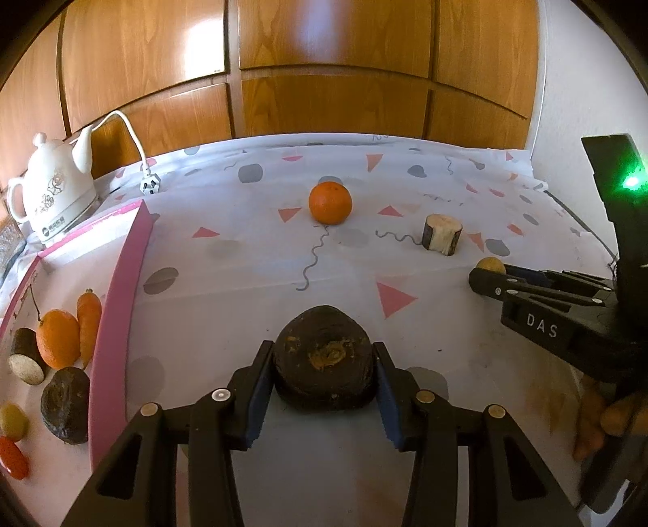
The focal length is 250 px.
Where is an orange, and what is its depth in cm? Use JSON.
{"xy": [329, 200], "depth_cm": 19.9}
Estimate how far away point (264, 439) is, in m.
0.089
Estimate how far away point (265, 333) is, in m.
0.130
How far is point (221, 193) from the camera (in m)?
0.254
